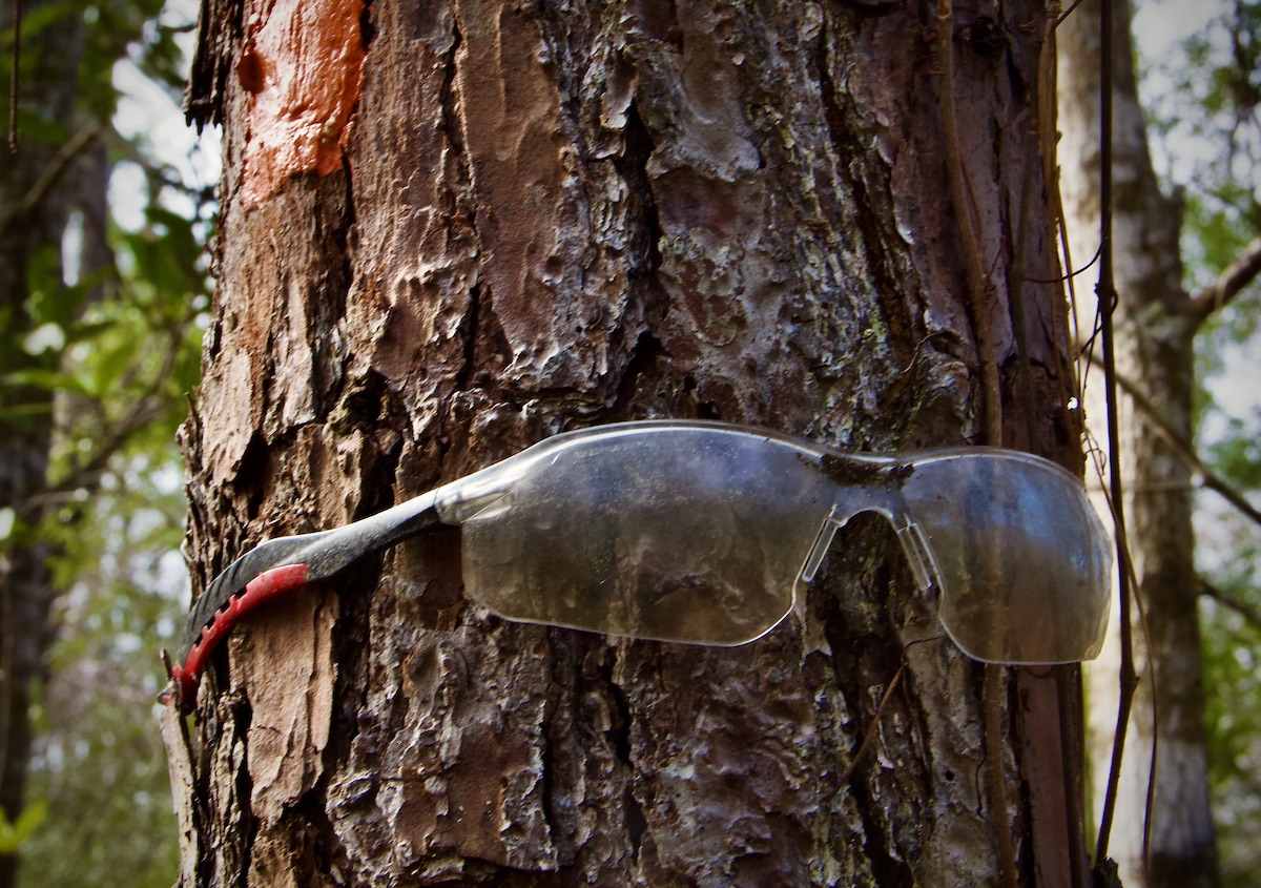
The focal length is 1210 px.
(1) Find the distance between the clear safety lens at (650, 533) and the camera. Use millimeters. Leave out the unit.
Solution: 244
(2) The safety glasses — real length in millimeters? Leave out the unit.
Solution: 180
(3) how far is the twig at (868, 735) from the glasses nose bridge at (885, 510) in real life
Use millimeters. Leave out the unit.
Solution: 45
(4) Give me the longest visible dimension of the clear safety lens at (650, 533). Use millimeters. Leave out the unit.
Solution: 73
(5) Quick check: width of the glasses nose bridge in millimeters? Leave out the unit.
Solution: 24
